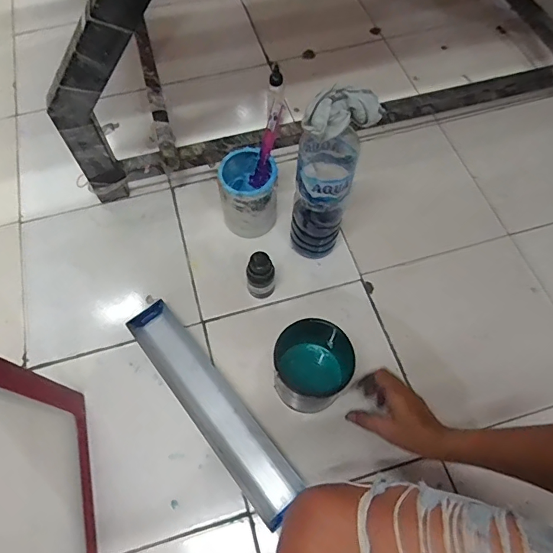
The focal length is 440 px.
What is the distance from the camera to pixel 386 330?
760mm

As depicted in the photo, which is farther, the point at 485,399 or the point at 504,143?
the point at 504,143

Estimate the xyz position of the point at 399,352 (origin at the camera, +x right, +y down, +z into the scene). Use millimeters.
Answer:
(203, 126, 742)

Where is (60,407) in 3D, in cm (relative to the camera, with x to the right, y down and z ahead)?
(-29.5, 18.0, 59.4)

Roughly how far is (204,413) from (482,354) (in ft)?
1.530

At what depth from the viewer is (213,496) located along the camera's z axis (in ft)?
2.140

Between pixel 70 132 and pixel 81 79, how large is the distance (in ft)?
0.332

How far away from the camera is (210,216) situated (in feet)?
2.793

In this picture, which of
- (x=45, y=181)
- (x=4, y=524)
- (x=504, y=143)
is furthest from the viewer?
(x=504, y=143)

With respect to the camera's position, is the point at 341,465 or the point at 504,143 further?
the point at 504,143

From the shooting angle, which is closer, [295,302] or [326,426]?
[326,426]

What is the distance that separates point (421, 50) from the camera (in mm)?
1057

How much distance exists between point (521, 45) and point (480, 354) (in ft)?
2.463

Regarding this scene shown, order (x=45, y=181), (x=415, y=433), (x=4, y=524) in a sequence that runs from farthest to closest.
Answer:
(x=45, y=181) > (x=4, y=524) > (x=415, y=433)

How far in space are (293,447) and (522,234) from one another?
1.866ft

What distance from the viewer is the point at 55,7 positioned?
1.124 metres

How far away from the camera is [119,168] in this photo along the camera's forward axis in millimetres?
797

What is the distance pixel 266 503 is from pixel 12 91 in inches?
40.99

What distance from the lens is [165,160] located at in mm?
799

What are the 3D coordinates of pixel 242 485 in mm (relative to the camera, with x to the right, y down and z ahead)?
(-49, 301, 636)

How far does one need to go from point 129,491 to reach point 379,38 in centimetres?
111.1

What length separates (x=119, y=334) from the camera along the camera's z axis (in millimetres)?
748

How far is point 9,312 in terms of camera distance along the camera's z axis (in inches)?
29.46
